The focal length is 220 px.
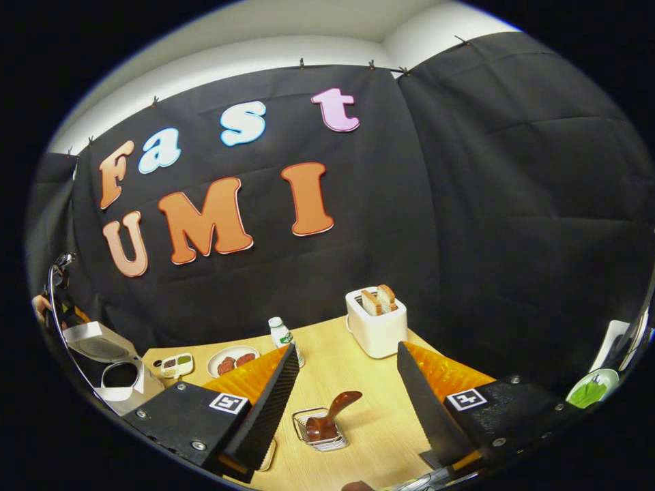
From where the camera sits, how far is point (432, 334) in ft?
3.259

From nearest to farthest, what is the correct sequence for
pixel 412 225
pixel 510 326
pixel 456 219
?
pixel 510 326
pixel 456 219
pixel 412 225

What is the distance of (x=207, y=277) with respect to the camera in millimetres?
743

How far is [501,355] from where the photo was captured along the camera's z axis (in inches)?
21.67

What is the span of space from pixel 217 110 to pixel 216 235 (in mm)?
598

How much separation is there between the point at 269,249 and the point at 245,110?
0.660 metres

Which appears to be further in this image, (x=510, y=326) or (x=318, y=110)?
(x=318, y=110)

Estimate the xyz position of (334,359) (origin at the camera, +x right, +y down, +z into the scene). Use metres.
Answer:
(0.014, 0.372, 0.550)

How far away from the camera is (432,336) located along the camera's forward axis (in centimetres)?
99.3

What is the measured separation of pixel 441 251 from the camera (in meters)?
0.867

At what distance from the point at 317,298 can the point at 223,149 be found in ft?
2.514

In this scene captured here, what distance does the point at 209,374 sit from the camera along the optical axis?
1.660ft

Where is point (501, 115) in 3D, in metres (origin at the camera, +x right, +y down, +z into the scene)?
(0.535, -0.480, 0.398)

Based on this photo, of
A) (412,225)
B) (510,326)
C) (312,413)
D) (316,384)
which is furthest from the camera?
(412,225)

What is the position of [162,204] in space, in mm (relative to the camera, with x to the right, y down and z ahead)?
(-644, -179, 651)

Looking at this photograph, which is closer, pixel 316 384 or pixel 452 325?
pixel 316 384

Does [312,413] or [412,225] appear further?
[412,225]

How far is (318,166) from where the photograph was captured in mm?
790

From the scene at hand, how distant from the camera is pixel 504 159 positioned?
1.524 feet

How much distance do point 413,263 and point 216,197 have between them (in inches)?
34.40

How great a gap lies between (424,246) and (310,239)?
51.2cm

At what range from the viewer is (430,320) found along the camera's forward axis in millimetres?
982

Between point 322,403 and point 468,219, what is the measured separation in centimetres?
81.6
